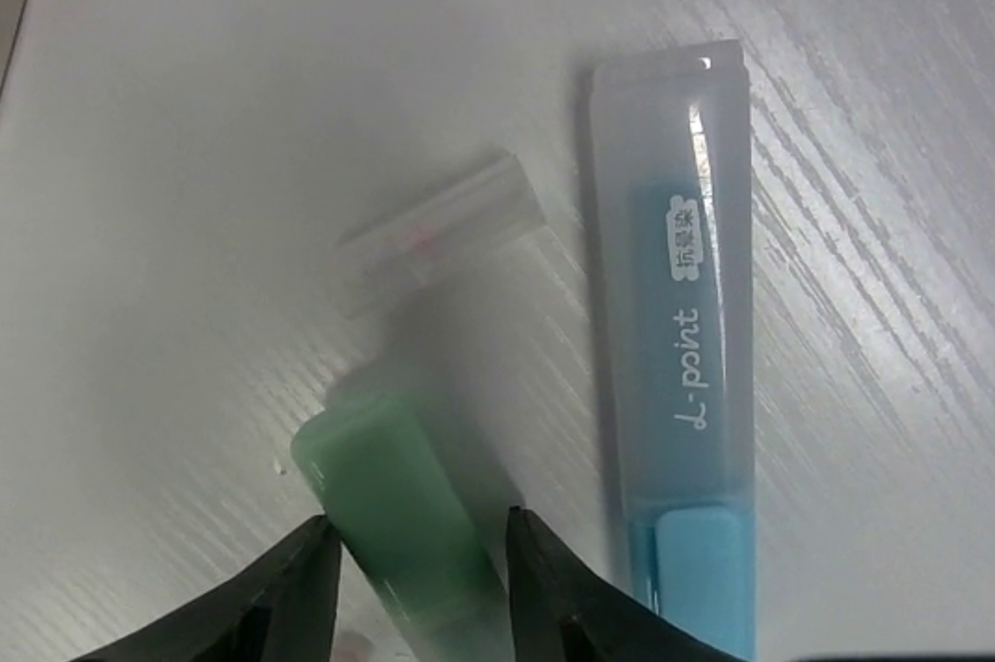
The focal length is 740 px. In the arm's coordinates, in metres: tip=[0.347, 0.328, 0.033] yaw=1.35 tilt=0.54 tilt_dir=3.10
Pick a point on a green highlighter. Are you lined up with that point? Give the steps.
Green highlighter: at (372, 467)
Going straight down, the gripper lands at: (422, 526)
Error right in the image ≈ -0.006 m
Error up in the image ≈ 0.020 m
Image right, in the arm's axes = (cos(yaw), sin(yaw)) = (cos(1.35), sin(1.35)) = (0.219, 0.976)
Image up, in the arm's axes = (-sin(yaw), cos(yaw)) = (-0.976, 0.219)
Move = error right * image right + error up * image up = -0.006 * (0.219, 0.976) + 0.020 * (-0.976, 0.219) = (-0.021, -0.001) m
Target = tip + move = (0.347, 0.328) + (-0.021, -0.001) = (0.326, 0.327) m
Distance to move = sqrt((-0.021)^2 + (-0.001)^2) = 0.021 m
Lined up (within 0.02 m)? 0.021 >= 0.02, so no
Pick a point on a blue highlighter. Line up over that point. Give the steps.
Blue highlighter: at (670, 114)
Going straight down, the gripper lands at: (422, 526)
Error right in the image ≈ 0.041 m
Error up in the image ≈ 0.076 m
Image right, in the arm's axes = (cos(yaw), sin(yaw)) = (cos(1.35), sin(1.35)) = (0.219, 0.976)
Image up, in the arm's axes = (-sin(yaw), cos(yaw)) = (-0.976, 0.219)
Move = error right * image right + error up * image up = 0.041 * (0.219, 0.976) + 0.076 * (-0.976, 0.219) = (-0.065, 0.057) m
Target = tip + move = (0.347, 0.328) + (-0.065, 0.057) = (0.282, 0.385) m
Distance to move = sqrt((-0.065)^2 + 0.057^2) = 0.086 m
Lined up to begin with (within 0.02 m)? 0.086 >= 0.02, so no
